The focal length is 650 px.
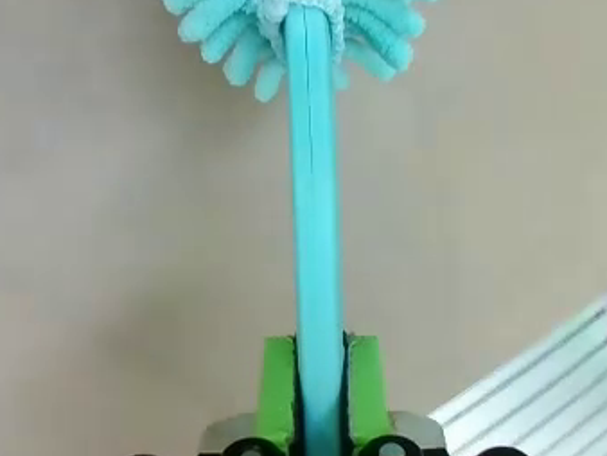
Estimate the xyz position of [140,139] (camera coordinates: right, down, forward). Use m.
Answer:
(-0.076, -0.041, 0.296)

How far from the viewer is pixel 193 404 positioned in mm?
317

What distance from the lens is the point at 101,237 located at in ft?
0.972

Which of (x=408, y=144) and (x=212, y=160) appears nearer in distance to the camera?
(x=212, y=160)

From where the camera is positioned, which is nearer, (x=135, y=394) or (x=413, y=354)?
(x=135, y=394)

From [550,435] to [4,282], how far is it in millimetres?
482

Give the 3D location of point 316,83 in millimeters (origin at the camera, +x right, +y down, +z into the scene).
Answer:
(3, -29, 128)

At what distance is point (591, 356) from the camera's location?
552mm

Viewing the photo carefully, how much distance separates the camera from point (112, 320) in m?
0.302

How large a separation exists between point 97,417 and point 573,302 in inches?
10.92

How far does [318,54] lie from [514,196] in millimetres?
252

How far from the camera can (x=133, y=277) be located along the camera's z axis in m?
0.302

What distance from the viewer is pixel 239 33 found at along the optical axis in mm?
139

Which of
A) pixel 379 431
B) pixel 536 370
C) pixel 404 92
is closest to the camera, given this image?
pixel 379 431

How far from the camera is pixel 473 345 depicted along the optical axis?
1.164ft

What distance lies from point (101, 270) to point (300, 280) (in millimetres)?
192

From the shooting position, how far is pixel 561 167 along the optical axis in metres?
0.357

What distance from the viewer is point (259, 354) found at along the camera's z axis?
0.323 meters

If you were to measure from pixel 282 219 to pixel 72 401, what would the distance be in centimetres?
13.8

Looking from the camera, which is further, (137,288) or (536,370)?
(536,370)

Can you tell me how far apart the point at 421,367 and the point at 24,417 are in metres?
0.210

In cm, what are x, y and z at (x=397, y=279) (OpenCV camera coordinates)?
(4.9, 2.7, 33.8)

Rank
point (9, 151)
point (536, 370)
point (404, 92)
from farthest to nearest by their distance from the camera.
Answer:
point (536, 370) > point (404, 92) > point (9, 151)
